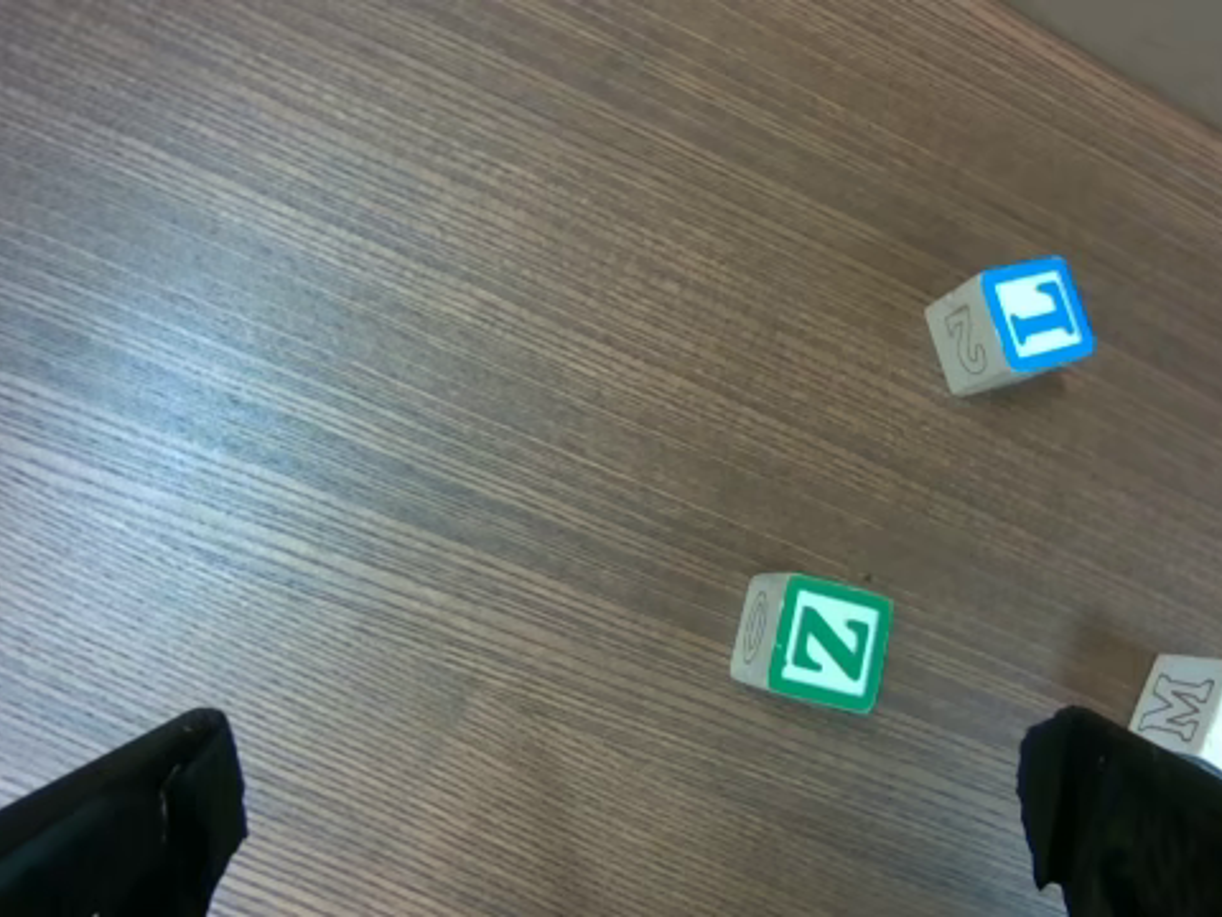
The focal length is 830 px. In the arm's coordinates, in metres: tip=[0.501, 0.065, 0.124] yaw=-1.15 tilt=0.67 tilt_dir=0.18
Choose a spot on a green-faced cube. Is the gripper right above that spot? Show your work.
Green-faced cube: pixel (810, 640)
Going straight down, the gripper lands at: (552, 677)
Error right in the image ≈ 0.063 m
Error up in the image ≈ 0.010 m
Image right, in the arm's axes = (cos(yaw), sin(yaw)) = (cos(-1.15), sin(-1.15)) = (0.408, -0.913)
Image up, in the arm's axes = (-sin(yaw), cos(yaw)) = (0.913, 0.408)
Move = error right * image right + error up * image up = 0.063 * (0.408, -0.913) + 0.010 * (0.913, 0.408) = (0.035, -0.053) m
Goal = tip + move = (0.501, 0.065) + (0.035, -0.053) = (0.536, 0.012) m
Distance to move = sqrt(0.035^2 + (-0.053)^2) = 0.064 m
Lined up (within 0.02 m)? 0.064 >= 0.02, so no
